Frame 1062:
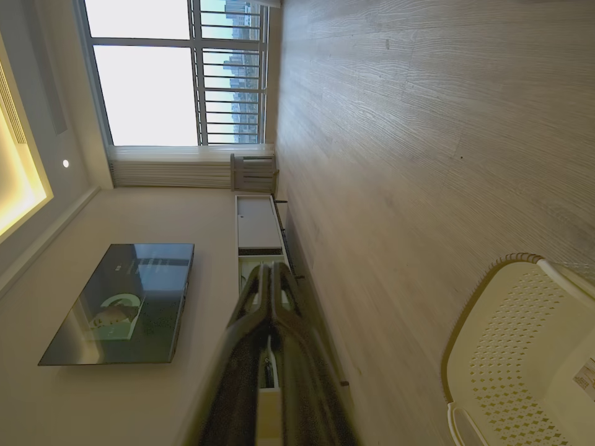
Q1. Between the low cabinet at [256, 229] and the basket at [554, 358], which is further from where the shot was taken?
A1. the low cabinet

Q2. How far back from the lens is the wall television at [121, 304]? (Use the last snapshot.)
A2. 1.97 metres

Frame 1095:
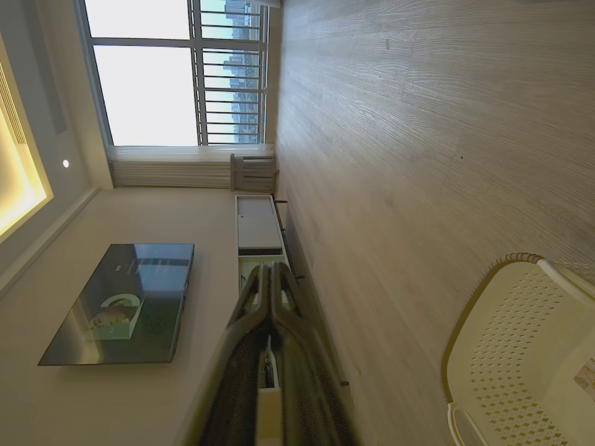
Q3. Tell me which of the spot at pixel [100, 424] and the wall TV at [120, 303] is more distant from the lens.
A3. the wall TV at [120, 303]

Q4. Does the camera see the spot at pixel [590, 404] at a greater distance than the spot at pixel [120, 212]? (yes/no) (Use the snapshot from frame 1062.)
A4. no

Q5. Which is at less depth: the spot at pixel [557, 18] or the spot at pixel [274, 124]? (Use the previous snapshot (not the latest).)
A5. the spot at pixel [557, 18]

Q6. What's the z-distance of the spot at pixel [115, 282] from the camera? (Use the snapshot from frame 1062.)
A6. 2.15 metres

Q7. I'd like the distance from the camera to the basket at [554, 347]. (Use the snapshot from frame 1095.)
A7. 0.48 metres

